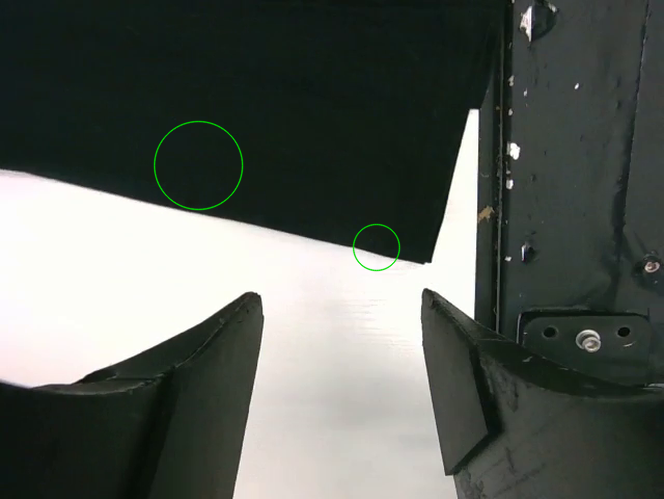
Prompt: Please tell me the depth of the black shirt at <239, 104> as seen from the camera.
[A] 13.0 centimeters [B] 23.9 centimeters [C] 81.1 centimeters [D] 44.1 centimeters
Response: B

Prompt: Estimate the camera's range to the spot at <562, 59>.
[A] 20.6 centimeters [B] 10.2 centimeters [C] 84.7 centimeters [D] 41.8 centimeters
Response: A

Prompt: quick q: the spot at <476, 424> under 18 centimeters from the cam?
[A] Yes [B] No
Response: A

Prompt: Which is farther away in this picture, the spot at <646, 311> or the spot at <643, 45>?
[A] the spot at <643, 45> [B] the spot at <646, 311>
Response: B

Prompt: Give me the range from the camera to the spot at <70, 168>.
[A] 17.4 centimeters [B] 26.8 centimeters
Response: B

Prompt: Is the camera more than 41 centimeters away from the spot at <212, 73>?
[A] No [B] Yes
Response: A

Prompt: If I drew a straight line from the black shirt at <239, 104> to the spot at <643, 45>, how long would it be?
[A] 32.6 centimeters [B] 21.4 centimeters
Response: B

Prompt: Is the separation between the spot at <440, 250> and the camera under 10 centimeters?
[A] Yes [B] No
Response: B

